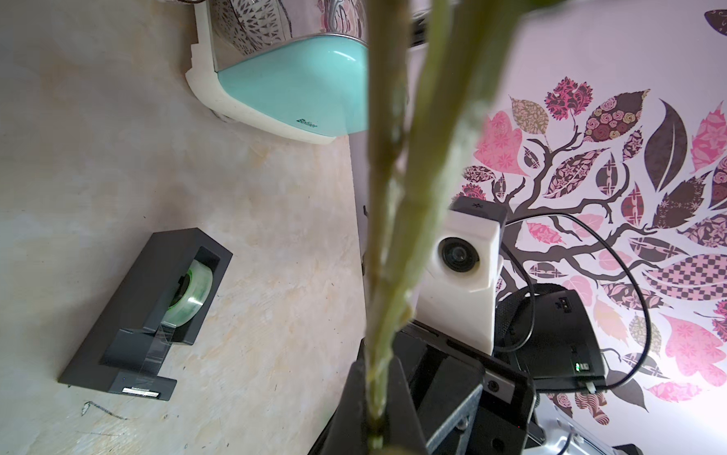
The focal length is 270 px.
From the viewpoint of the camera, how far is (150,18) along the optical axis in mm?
259

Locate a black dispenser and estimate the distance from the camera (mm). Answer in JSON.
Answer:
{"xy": [144, 317], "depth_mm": 195}

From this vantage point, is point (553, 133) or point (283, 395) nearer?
point (283, 395)

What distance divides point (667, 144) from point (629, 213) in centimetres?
13.8

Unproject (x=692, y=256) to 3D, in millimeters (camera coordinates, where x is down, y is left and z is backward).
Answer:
(55, -646, -523)

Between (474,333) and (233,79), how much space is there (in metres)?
0.304

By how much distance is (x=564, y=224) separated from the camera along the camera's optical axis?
59.9cm

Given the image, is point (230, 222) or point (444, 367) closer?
point (444, 367)

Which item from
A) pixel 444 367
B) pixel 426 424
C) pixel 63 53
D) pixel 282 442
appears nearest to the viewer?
pixel 426 424

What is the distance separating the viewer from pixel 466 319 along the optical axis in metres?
0.157

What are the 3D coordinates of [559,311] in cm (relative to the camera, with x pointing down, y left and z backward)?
(5.7, -14.4, -20.0)

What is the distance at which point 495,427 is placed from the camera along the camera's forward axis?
15.0 cm

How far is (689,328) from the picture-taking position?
53.6cm

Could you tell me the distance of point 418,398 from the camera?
14.0cm

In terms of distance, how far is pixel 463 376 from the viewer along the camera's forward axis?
0.445 feet

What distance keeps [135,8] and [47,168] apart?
159mm

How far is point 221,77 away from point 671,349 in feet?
2.959

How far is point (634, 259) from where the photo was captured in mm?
556
